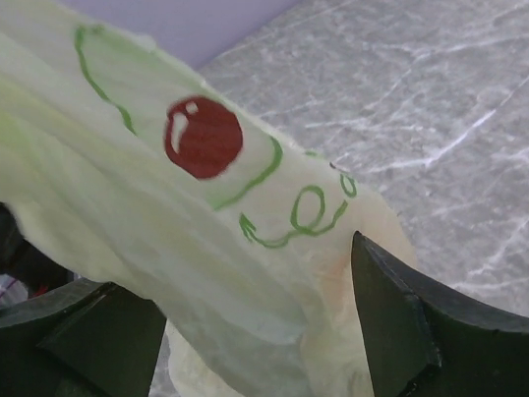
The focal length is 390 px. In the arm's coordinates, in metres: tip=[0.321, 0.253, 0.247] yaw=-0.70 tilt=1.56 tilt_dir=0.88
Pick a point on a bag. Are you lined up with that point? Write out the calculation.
Bag: at (234, 274)
Where the gripper would land if lowered vertically: (376, 384)
Gap right in the picture ≈ 0.004 m
Gap up in the picture ≈ -0.027 m, ignoring height (the point only appears above the landing spot because of the viewpoint)
Picture right, in the arm's axes = (cos(yaw), sin(yaw)) = (cos(-0.70), sin(-0.70)) = (0.765, -0.644)
Picture up, in the arm's axes = (-sin(yaw), cos(yaw)) = (0.644, 0.765)
Move = gap right × picture right + gap up × picture up = 0.004 × (0.765, -0.644) + (-0.027) × (0.644, 0.765) = (-0.014, -0.023) m
New position = tip + move = (0.321, 0.253) + (-0.014, -0.023) = (0.307, 0.230) m
Distance to move = √((-0.014)² + (-0.023)²) = 0.027 m
Lined up (within 0.02 m)? 0.027 ≥ 0.02, so no
